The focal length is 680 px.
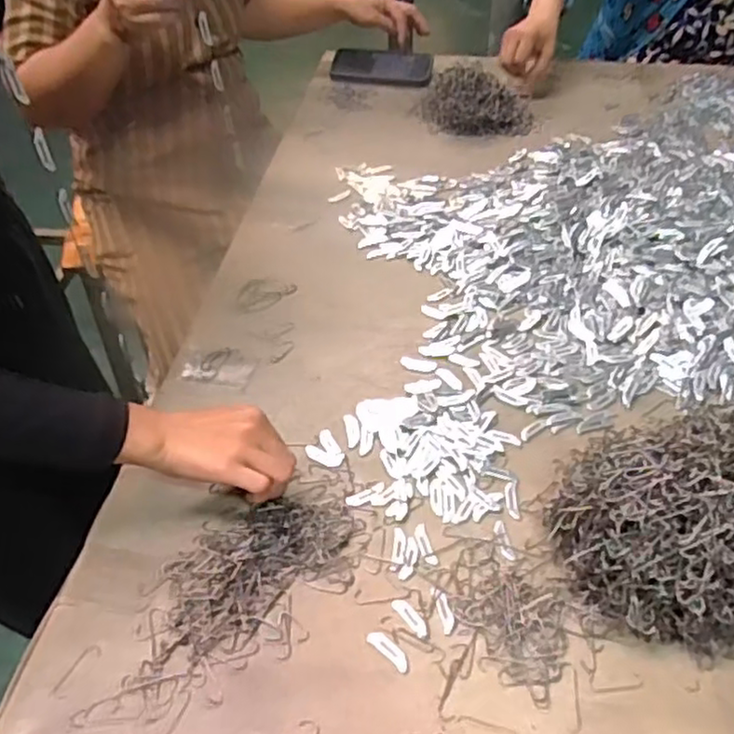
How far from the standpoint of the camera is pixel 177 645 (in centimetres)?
49.9

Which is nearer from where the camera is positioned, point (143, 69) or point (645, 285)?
point (645, 285)

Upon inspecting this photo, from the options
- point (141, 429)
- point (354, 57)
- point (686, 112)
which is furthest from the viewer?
point (354, 57)

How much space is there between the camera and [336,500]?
583 mm

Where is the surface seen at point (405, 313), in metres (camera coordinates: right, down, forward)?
(0.043, -0.060, 0.759)

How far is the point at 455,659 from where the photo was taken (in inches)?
19.25

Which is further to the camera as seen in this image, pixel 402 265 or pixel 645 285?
pixel 402 265

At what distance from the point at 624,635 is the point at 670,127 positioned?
82.1cm

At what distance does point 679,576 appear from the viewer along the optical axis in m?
0.448

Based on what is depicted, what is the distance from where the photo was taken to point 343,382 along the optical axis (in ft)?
2.253

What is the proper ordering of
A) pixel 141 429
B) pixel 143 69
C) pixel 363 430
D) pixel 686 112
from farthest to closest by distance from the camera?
pixel 686 112, pixel 143 69, pixel 363 430, pixel 141 429

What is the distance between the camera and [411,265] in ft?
2.672

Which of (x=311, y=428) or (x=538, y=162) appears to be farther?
(x=538, y=162)

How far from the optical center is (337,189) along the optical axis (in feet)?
3.068

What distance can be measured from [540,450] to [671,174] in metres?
0.426

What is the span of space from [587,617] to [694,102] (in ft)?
2.969

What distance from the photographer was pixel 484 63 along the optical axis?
3.538 ft

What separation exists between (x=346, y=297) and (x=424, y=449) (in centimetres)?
23.7

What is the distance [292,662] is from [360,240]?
1.705ft

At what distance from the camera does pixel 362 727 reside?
0.461 metres

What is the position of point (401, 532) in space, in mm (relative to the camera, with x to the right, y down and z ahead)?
(29, 136, 562)

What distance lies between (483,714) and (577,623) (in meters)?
0.098

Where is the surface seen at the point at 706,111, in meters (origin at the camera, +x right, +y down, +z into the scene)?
(0.528, -0.397, 1.061)
